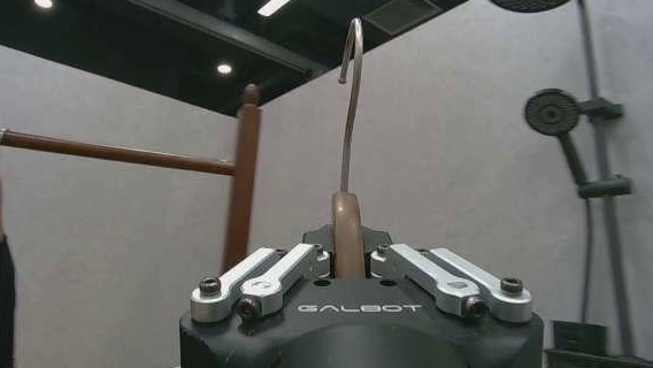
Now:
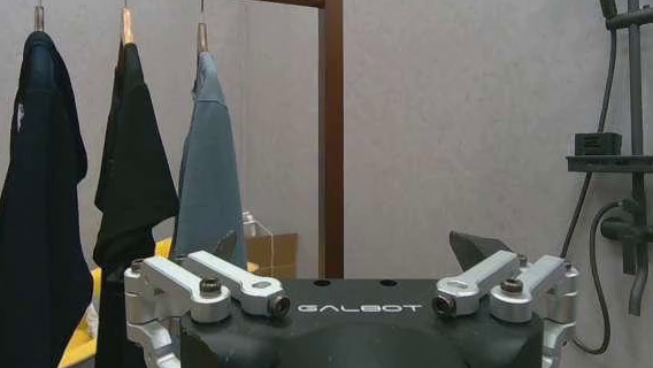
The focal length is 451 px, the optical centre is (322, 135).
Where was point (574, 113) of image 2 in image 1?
[553, 290]
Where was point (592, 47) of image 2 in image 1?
[567, 215]
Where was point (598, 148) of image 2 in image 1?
[580, 344]
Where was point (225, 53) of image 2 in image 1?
[207, 183]
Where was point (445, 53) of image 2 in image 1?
[416, 205]
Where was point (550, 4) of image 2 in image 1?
[520, 162]
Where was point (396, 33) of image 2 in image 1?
[369, 179]
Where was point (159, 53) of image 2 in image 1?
[135, 182]
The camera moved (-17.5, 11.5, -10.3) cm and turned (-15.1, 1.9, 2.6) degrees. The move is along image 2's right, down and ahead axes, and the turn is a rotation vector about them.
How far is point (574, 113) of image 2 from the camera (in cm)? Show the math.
In image 1: (553, 290)
Lens distortion: small
Corrected for the turn = (553, 290) rotated by (15.1, -1.9, -2.6) degrees = (527, 155)
Parallax in x = 527 - 574 = -47 px
Pixels from centre = 527 - 322 = 205 px
Depth = (focal length * move right - pixels from centre * move ahead) / parallax = (451 * (-17.5) - 205 * (-10.3)) / (-47) = (-7892.5 - (-2111.5)) / (-47) = -5781 / (-47) = 123.0 cm
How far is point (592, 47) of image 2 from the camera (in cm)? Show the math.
In image 1: (567, 215)
Lens distortion: small
Corrected for the turn = (567, 215) rotated by (15.1, -1.9, -2.6) degrees = (547, 84)
Parallax in x = 547 - 592 = -45 px
Pixels from centre = 547 - 322 = 225 px
Depth = (focal length * move right - pixels from centre * move ahead) / parallax = (451 * (-17.5) - 225 * (-10.3)) / (-45) = (-7892.5 - (-2317.5)) / (-45) = -5575 / (-45) = 123.9 cm
